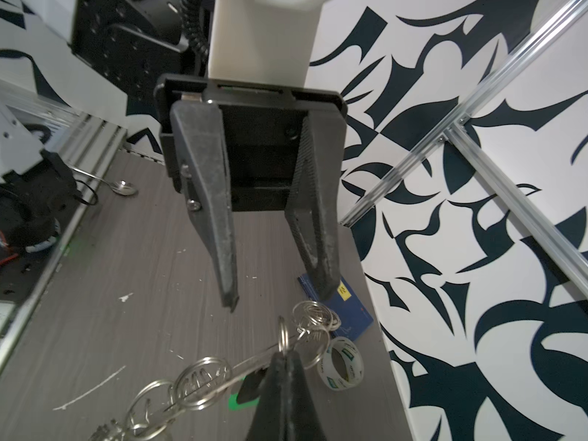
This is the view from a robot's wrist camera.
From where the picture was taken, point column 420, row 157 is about 28.9 inches away.
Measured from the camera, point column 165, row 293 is 17.1 inches away.
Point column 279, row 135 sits 5.0 inches from the camera.
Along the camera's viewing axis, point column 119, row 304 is 15.3 inches out.
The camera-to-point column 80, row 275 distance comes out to 15.0 inches.
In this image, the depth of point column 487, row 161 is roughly 22.3 inches.
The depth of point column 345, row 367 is 21.4 inches.
